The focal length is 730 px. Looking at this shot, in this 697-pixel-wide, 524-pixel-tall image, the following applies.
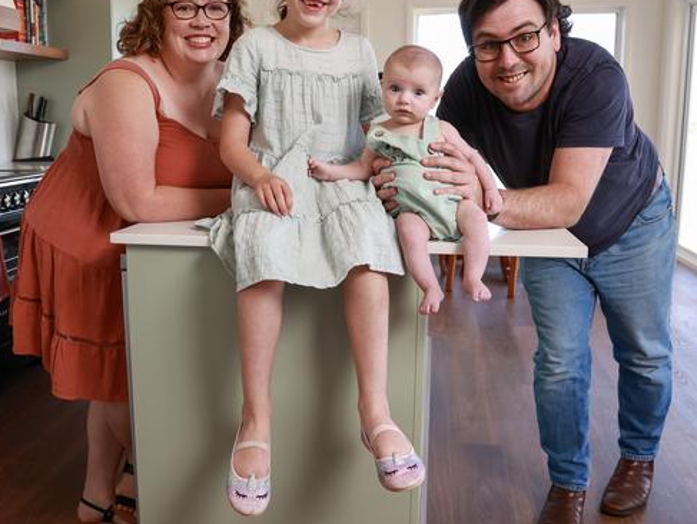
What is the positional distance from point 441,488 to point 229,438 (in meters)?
0.95

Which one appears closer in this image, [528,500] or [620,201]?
[620,201]

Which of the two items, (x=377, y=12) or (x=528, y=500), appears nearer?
(x=528, y=500)

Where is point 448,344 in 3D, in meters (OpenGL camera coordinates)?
(0.48, -0.39, -3.56)

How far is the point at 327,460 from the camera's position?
1.49 metres

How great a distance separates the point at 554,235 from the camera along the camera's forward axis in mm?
1433

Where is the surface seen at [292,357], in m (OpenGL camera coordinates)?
(-0.11, -0.19, -1.45)

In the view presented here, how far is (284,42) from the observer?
4.77 ft

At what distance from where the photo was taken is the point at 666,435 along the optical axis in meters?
2.61

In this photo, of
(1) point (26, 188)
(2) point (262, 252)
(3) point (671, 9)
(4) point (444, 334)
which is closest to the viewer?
(2) point (262, 252)

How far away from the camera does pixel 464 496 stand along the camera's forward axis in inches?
86.6

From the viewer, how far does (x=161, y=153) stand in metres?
1.57

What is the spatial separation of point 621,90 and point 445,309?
8.34 feet

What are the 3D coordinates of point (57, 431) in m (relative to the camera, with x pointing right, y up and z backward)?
(-1.03, -0.60, -2.54)

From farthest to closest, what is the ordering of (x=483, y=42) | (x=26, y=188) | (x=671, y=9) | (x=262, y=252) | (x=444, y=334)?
(x=671, y=9), (x=444, y=334), (x=26, y=188), (x=483, y=42), (x=262, y=252)

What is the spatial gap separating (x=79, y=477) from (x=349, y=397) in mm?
1222

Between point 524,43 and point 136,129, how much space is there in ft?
2.87

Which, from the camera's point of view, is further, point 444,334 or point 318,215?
point 444,334

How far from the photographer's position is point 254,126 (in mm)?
1485

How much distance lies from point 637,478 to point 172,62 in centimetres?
171

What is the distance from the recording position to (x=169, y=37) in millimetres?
1584

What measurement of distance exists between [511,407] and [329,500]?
1.49 metres

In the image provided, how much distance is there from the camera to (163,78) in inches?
63.2
